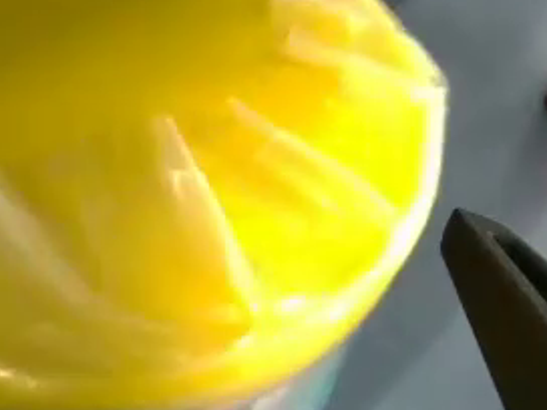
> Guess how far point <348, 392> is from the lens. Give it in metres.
0.28
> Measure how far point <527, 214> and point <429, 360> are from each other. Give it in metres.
0.11
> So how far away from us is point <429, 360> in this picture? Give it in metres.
0.29
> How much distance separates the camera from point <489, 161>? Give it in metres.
0.38
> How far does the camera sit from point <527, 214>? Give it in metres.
0.36
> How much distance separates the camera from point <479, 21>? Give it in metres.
0.48
